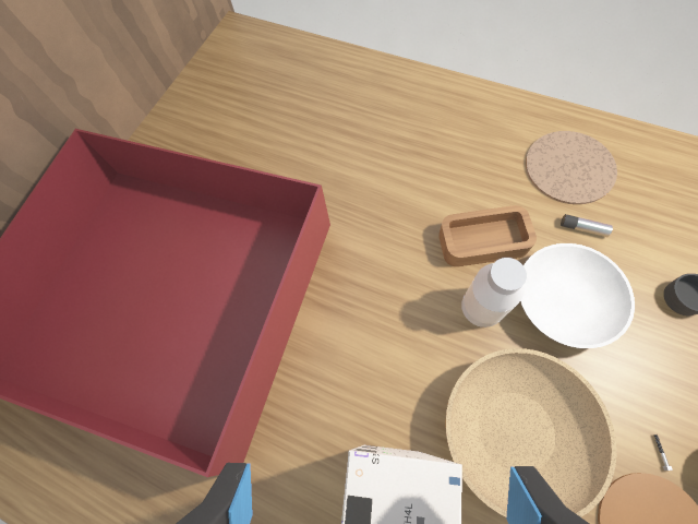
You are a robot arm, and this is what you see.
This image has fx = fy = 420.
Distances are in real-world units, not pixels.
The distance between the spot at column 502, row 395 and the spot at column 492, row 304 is 10.0 centimeters.
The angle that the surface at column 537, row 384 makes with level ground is 34°.
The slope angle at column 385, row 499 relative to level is 0°.
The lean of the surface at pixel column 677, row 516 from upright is 90°.
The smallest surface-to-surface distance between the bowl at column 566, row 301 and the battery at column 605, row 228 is 3.8 centimeters.
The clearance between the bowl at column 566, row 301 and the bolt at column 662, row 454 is 9.0 centimeters.
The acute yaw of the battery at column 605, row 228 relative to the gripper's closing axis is 18°.
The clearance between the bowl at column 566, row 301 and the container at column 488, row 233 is 0.9 centimeters.
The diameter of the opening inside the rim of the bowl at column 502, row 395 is 13.5 centimeters.
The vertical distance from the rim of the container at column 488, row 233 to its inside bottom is 1.8 centimeters.
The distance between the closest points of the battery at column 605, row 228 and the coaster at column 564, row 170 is 2.1 centimeters.
